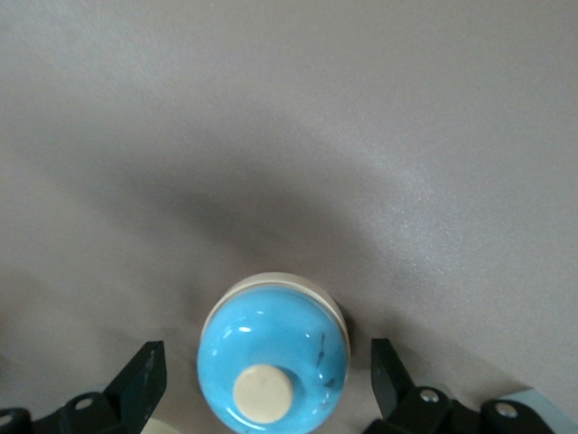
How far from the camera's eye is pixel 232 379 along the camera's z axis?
121 millimetres

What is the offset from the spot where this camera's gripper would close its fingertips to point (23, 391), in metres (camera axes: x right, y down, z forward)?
(-0.118, 0.023, 0.003)

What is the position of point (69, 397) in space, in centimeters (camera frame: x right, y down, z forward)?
(-10.6, 8.5, 16.5)

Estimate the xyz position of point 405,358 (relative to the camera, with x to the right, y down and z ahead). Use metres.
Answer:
(0.050, 0.061, 0.151)

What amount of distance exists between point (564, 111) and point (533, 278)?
69 millimetres

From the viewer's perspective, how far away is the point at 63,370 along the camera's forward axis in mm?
165

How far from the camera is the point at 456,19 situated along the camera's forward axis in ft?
0.46

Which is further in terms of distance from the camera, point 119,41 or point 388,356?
point 119,41

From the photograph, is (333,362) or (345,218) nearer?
(333,362)

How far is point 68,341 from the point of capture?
16.3 cm

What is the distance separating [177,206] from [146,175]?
2.0 cm

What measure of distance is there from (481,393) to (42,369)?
0.20 metres

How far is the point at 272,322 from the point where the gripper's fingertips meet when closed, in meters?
0.05

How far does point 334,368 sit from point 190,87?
0.421 feet

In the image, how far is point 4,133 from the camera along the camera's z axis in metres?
0.16

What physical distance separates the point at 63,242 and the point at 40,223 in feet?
0.05

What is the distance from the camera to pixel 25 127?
0.16m

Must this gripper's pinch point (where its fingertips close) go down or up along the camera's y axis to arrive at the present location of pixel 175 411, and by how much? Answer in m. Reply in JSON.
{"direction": "down", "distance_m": 0.030}

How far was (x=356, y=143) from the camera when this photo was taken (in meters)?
0.15

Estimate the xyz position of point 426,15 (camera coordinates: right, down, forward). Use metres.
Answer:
(0.055, -0.083, 0.141)

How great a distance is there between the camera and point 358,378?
15.3cm

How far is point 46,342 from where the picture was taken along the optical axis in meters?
0.16

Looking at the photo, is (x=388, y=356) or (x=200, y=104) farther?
(x=200, y=104)

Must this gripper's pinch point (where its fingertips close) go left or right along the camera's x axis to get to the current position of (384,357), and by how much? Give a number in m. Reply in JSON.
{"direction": "right", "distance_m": 0.045}

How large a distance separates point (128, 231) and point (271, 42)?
0.10 metres
